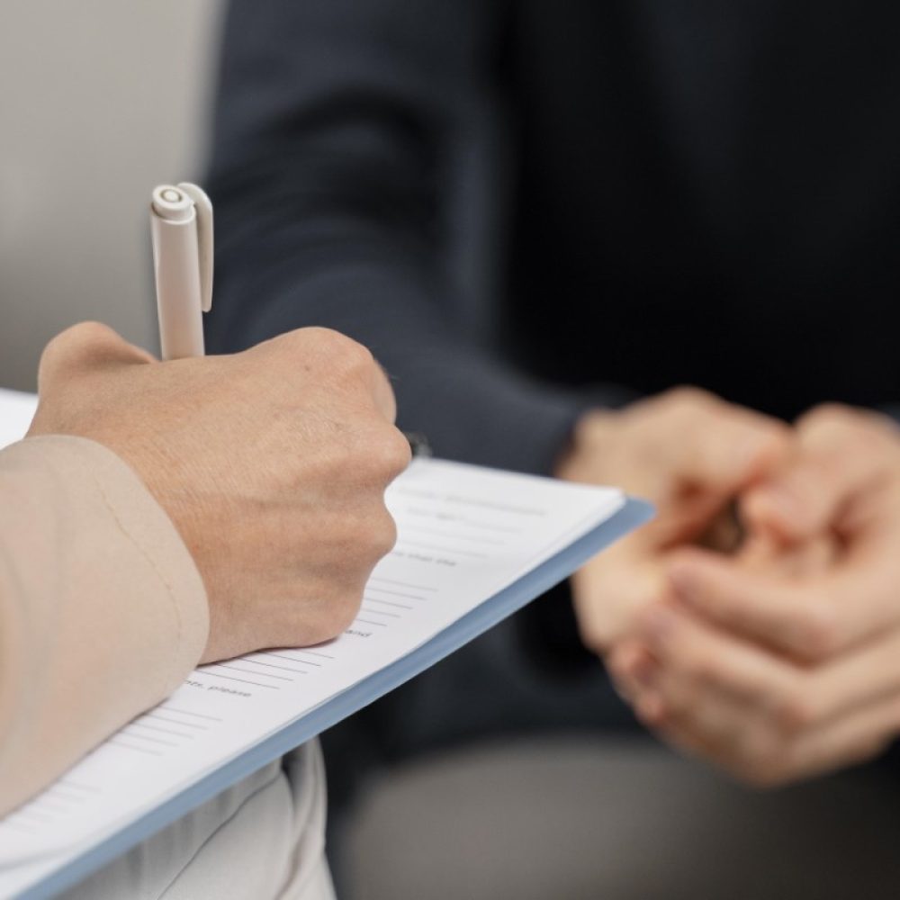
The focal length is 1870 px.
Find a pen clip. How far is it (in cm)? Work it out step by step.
Location: (202, 240)
Endpoints: (195, 184), (209, 310)
Size in the image = √((209 - 195)² + (310 - 184)²) = 127 px
True size ≈ 3.4 cm
Depth = focal length × true size / size in the image = 1870 × 3.4 / 127 = 50.1 cm
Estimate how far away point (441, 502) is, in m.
0.606
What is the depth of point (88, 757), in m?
0.476
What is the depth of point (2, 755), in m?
0.456
